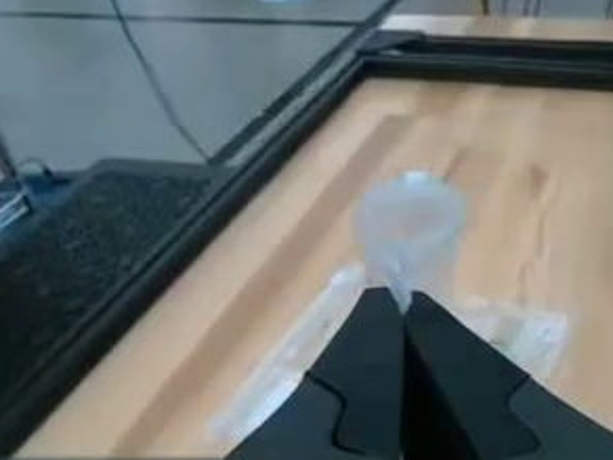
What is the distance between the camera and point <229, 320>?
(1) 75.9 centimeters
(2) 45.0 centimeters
2
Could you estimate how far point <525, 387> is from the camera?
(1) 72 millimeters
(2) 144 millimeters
1
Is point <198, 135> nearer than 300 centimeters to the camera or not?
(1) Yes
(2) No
1
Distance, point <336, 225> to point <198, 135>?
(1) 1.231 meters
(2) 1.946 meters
2
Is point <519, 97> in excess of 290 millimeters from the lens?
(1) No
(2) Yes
2
